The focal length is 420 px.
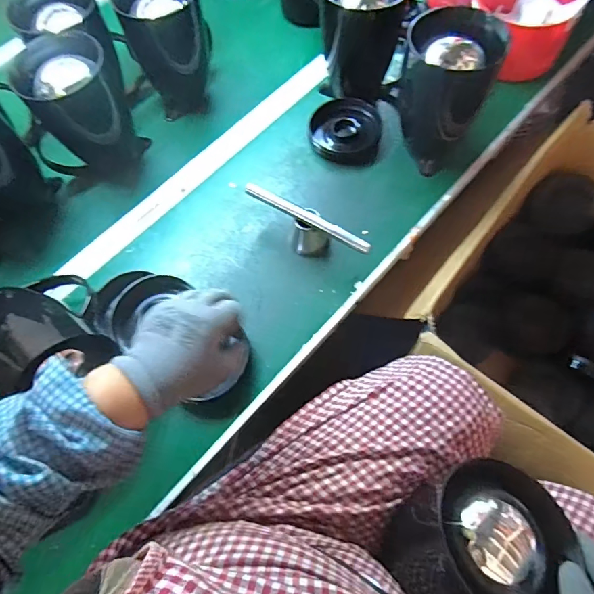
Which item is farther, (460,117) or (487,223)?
(487,223)

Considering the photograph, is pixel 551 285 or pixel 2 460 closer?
pixel 2 460

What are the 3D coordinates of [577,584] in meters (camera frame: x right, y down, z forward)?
(0.211, 0.216, 0.317)

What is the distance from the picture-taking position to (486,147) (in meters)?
0.709

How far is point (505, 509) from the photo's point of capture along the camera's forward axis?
1.307 feet

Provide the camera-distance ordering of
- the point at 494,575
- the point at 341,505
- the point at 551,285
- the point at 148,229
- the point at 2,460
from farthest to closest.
1. the point at 551,285
2. the point at 148,229
3. the point at 341,505
4. the point at 494,575
5. the point at 2,460

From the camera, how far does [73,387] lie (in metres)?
0.320

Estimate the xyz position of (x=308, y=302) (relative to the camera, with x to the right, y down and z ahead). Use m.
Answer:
(0.017, 0.008, 0.615)

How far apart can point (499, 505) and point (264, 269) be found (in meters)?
0.418

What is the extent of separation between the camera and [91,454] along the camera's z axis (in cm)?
31.1

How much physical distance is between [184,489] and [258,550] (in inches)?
9.28

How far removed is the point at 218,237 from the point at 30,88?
13.23 inches

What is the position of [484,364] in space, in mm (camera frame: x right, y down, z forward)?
(392, 142, 883)

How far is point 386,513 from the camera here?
41.8cm

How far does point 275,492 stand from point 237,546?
0.109 meters

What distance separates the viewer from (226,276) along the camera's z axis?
63.9 cm

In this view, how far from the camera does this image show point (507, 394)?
22.55 inches

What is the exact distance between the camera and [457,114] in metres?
0.615

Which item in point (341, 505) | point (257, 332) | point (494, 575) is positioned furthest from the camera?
point (257, 332)

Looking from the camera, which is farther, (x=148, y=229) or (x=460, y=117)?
(x=148, y=229)

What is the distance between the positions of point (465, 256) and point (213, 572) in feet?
1.833

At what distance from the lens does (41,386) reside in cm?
32.0

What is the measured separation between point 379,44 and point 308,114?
0.160 meters
